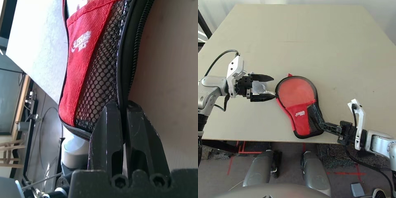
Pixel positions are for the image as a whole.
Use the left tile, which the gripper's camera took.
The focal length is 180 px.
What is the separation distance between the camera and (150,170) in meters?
0.07

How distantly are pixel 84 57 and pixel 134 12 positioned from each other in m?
0.05

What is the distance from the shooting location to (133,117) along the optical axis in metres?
0.10

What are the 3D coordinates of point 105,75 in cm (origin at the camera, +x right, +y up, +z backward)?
(0.5, 1.8, -13.3)

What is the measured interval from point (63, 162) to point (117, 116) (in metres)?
0.30

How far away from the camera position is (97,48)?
0.460ft

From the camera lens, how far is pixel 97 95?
0.13 m

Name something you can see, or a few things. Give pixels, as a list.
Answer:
- wooden stool (0, 152)

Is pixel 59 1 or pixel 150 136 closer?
pixel 150 136

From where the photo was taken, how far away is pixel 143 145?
0.08 m

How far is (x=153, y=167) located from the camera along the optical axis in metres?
0.07

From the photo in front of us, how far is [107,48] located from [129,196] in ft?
0.36

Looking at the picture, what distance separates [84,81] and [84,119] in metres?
0.03

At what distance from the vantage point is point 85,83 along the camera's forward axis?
13.9 centimetres

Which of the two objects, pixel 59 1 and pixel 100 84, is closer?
pixel 100 84

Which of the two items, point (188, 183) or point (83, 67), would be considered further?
point (83, 67)

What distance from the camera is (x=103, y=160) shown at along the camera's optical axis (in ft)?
0.26

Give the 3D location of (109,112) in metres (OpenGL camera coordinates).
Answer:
(0.006, -0.008, -0.108)
